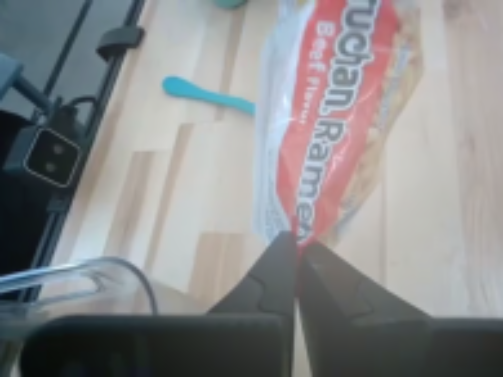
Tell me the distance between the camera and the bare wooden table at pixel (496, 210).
0.197 m

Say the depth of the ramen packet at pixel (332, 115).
0.098 m

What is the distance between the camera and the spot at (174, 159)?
0.303 m

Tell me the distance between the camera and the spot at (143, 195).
0.299 m

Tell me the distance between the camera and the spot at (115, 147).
0.335 m

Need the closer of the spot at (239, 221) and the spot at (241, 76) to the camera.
The spot at (239, 221)

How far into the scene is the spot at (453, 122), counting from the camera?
0.228 m

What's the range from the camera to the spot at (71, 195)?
0.328 m

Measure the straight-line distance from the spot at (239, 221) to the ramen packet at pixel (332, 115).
0.167 m

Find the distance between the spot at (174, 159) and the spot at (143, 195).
0.041 m

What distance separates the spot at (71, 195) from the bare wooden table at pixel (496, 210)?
0.343 m

